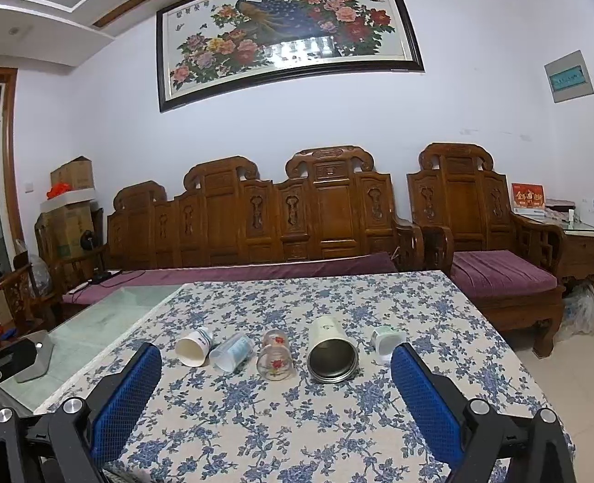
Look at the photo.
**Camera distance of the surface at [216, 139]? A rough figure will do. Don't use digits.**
one hundred seventy-seven centimetres

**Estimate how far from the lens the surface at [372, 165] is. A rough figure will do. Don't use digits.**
one hundred sixty-one centimetres

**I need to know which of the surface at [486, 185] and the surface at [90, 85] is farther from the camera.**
the surface at [90, 85]

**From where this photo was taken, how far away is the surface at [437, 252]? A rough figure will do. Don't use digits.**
one hundred eleven centimetres

